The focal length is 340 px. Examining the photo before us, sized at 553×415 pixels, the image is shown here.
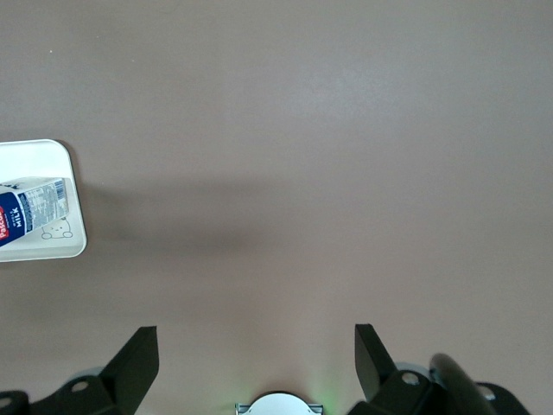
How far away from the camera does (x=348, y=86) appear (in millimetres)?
566

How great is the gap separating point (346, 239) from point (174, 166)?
34.1 cm

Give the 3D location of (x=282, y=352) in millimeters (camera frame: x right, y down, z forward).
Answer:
(9, 292, 678)

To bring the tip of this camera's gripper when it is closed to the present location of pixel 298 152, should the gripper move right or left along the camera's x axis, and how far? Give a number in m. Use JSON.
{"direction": "right", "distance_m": 0.046}

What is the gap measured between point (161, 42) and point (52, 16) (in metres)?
0.182

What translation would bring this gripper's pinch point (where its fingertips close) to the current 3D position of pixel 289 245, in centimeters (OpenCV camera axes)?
(3.0, 1.0, 46.4)

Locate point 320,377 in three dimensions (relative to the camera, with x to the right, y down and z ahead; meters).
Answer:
(0.086, 0.350, 0.690)

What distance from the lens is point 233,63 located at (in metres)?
0.560

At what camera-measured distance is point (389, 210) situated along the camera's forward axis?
611mm

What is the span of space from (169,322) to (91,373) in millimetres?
215

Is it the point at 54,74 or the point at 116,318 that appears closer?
the point at 54,74

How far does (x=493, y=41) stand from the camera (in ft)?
1.793

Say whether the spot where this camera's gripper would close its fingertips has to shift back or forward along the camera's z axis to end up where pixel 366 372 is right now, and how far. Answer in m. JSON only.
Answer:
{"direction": "back", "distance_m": 0.036}

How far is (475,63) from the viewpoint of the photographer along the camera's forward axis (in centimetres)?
55.4

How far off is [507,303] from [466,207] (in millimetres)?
219

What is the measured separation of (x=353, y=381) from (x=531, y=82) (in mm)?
648

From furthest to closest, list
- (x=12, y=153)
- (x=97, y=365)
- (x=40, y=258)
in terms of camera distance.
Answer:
(x=97, y=365) → (x=40, y=258) → (x=12, y=153)

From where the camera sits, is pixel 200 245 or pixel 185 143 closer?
pixel 185 143

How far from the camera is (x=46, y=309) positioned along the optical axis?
663 mm

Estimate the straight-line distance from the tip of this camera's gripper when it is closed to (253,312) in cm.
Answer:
51.7

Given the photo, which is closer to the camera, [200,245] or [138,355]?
[138,355]

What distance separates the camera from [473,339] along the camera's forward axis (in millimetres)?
667

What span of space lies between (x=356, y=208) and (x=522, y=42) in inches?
15.07

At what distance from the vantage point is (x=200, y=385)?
2.289 ft

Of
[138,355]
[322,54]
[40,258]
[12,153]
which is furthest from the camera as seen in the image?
[40,258]

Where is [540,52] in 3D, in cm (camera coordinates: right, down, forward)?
(43.3, -25.9, 54.9)

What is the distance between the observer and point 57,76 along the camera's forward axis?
56.7 centimetres
